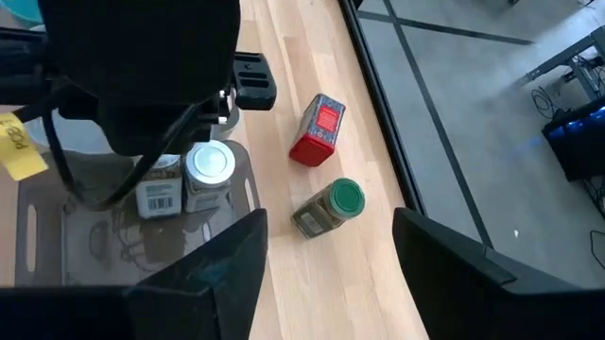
Input: Is the red box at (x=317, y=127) positioned less than 200 millimeters from the arm's fingertips? Yes or no?
Output: No
Input: How far forward of the tool tip is the green-capped jar, along the tool axis? Reply in plain English.
Output: The green-capped jar: 209 millimeters.
